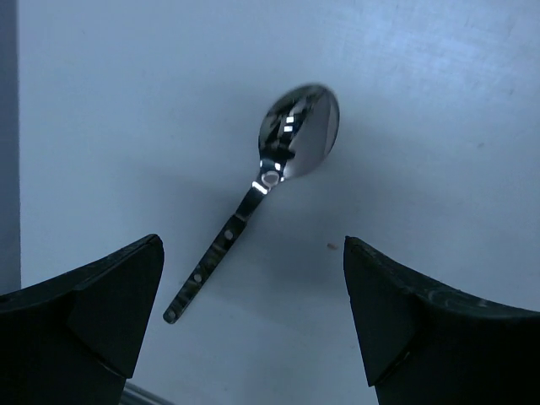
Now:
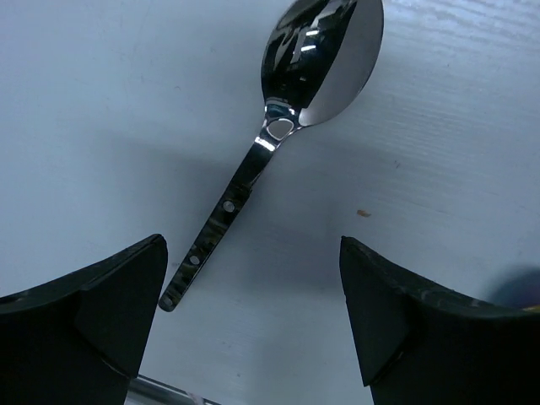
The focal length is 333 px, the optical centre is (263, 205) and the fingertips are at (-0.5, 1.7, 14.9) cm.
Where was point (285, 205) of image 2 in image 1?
[272, 236]
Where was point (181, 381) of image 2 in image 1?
[174, 393]
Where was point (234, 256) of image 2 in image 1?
[230, 276]
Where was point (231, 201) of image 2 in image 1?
[231, 230]
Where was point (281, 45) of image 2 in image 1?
[270, 126]
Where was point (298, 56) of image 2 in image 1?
[283, 132]
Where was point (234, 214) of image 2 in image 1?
[232, 241]
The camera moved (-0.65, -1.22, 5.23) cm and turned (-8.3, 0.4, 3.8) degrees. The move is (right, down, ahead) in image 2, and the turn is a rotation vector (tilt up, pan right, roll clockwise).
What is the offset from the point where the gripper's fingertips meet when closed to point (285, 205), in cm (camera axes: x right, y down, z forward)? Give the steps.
In image 1: (272, 236)
Lens distortion: small
Corrected for the turn = (272, 236) rotated by (8.3, -0.4, -3.8) degrees = (270, 187)
Shift in y = 187 − 205 = -18 px
Pixels from centre = 187 − 205 = -18 px
Depth = (focal length × move down − pixels from centre × move ahead) ÷ shift = (333 × (-1.22) − (-18) × 5.23) ÷ (-18) = (-406.26 − (-94.14)) ÷ (-18) = -312.12 ÷ (-18) = 17.3 cm
Right of the camera = (x − centre x) × depth ÷ focal length = (285 − 263) × 17.3 ÷ 333 = 1.1 cm
Down from the camera = (y − centre y) × depth ÷ focal length = (205 − 205) × 17.3 ÷ 333 = 0.0 cm
Offset = (right, down, depth) − fingertips = (1.1, 0.0, 17.3) − (-0.5, 1.7, 14.9) = (1.6, -1.7, 2.4) cm
Between the fingers? no
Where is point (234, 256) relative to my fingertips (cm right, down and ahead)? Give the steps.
In image 1: (230, 276)
Lens distortion: small
Corrected for the turn = (230, 276) rotated by (8.3, -0.4, -3.8) degrees = (231, 229)
Shift in y = 229 − 256 = -27 px
Pixels from centre = 229 − 205 = 24 px
Depth = (focal length × move down − pixels from centre × move ahead) ÷ shift = (333 × (-1.22) − 24 × 5.23) ÷ (-27) = (-406.26 − 125.52) ÷ (-27) = -531.78 ÷ (-27) = 19.7 cm
Right of the camera = (x − centre x) × depth ÷ focal length = (234 − 263) × 19.7 ÷ 333 = -1.7 cm
Down from the camera = (y − centre y) × depth ÷ focal length = (256 − 205) × 19.7 ÷ 333 = 3.0 cm
Offset = (right, down, depth) − fingertips = (-1.7, 3.0, 19.7) − (-0.5, 1.7, 14.9) = (-1.2, 1.3, 4.8) cm
Between the fingers? no
